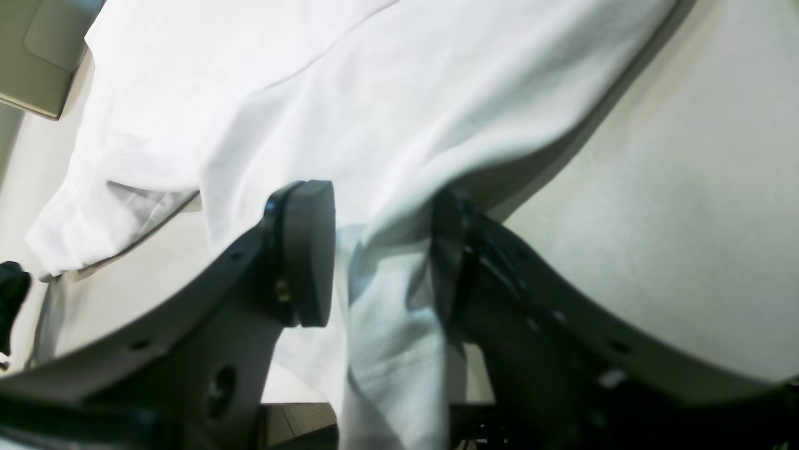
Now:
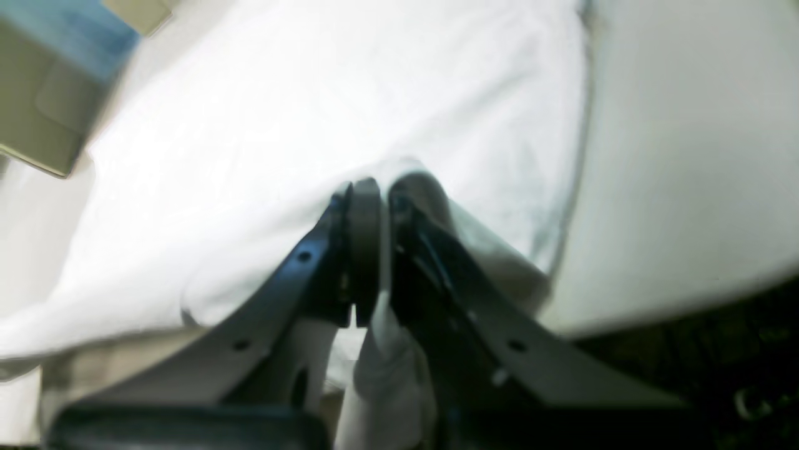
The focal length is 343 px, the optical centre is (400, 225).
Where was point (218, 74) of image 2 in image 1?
out of view
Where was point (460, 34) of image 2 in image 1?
out of view
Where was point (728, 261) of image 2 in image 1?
out of view
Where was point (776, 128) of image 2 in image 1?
out of view
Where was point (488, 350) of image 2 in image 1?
on the gripper
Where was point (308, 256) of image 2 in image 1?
on the gripper
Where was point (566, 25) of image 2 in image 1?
out of view
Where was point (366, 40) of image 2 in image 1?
out of view
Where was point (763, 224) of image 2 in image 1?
out of view
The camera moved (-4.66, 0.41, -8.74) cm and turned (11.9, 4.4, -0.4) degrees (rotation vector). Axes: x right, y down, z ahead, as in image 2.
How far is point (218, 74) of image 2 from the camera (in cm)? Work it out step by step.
Match in image 1: out of view, so can't triangulate
Estimated depth: about 46.1 cm
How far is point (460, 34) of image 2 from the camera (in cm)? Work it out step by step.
Match in image 1: out of view, so can't triangulate
Estimated depth: about 27.9 cm
